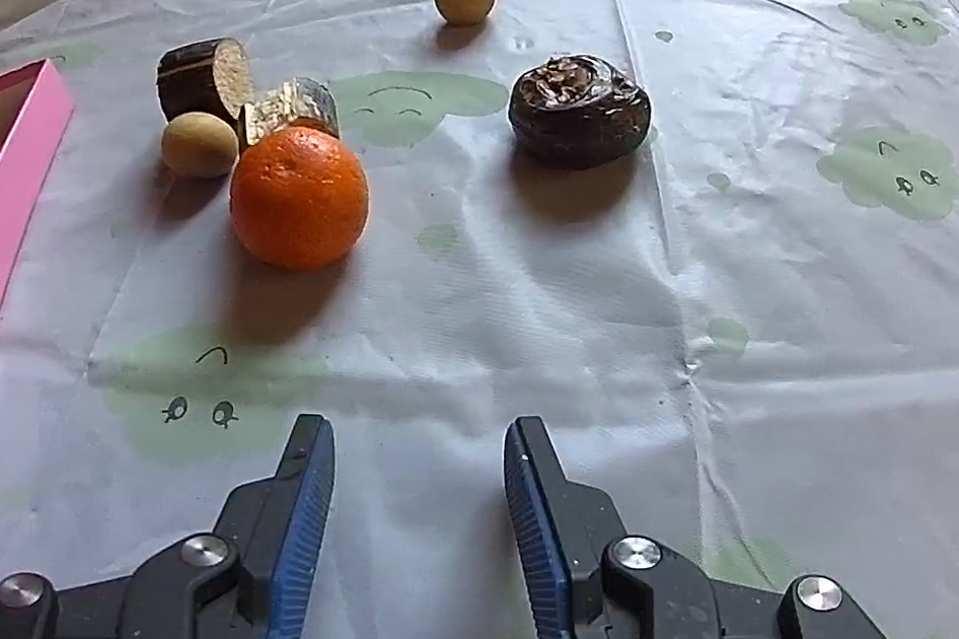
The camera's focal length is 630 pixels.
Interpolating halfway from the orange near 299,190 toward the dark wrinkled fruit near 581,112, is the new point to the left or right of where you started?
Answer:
right
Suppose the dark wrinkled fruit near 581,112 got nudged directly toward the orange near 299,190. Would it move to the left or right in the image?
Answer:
left
